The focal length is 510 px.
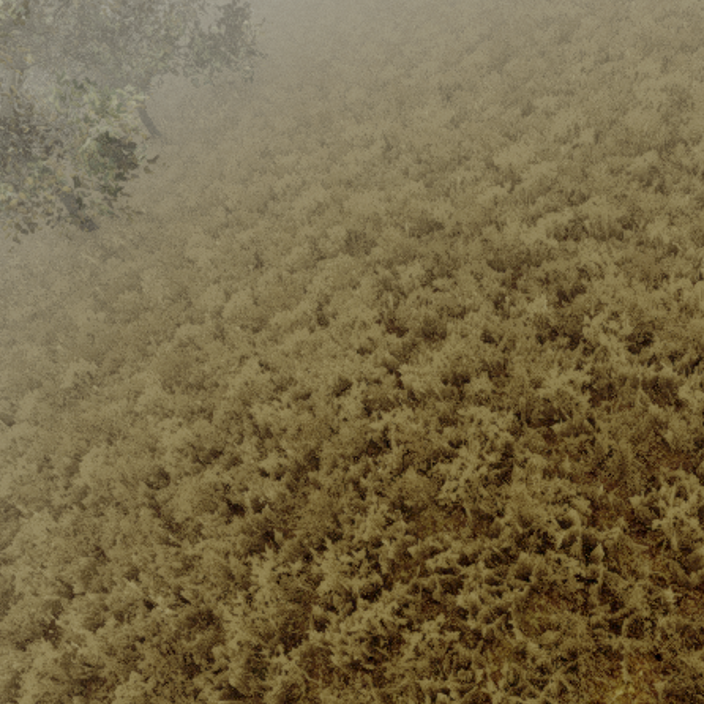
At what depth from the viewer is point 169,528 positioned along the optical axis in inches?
264

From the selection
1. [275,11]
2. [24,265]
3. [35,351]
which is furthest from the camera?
[275,11]

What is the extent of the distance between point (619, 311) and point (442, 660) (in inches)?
176

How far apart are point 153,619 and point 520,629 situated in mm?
3959

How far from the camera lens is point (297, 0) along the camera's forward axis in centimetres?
3190

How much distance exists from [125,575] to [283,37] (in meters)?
26.0

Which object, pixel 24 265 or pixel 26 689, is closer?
pixel 26 689

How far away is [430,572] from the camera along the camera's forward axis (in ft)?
16.2

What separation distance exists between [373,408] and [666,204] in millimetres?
5238

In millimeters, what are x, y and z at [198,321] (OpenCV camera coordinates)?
(-2975, -546, 10030)

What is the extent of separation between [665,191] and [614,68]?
4936mm

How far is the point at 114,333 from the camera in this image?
10.1 meters

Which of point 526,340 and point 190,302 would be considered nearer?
point 526,340

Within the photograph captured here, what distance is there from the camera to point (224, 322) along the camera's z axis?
9.59 metres

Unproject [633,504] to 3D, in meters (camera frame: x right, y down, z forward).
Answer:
(2.67, 1.45, 4.57)

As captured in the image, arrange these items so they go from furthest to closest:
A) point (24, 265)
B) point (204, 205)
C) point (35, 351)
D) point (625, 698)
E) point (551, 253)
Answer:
point (24, 265) > point (204, 205) > point (35, 351) > point (551, 253) > point (625, 698)

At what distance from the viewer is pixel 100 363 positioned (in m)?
10.0

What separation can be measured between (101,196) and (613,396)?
16272 mm

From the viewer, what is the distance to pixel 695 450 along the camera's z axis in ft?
16.3

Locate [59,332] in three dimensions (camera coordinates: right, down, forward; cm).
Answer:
(-629, -36, 1121)

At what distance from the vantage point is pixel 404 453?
6167mm

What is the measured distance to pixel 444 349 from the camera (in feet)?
20.9
